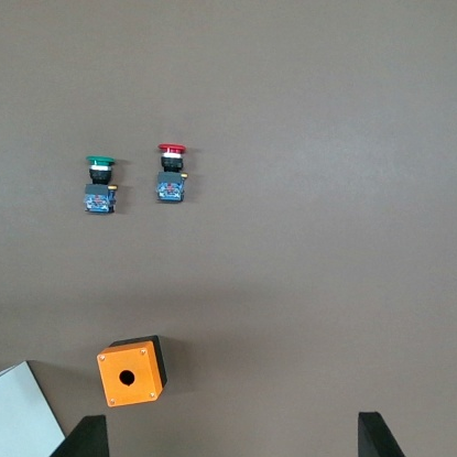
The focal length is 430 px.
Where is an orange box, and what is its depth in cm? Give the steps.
Position in the image: (132, 371)
Edges: (126, 340), (138, 402)
Size in the image = √((138 − 126)² + (402 − 340)²) = 63 px
Physical size ≈ 8.8 cm
Distance from the camera = focal length × physical size / size in the image = 430 × 8.8 / 63 = 60.1 cm
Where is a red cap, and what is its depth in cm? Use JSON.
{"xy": [169, 148], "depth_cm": 58.5}
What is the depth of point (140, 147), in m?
0.615
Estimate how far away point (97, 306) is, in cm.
64.5
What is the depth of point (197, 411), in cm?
66.2
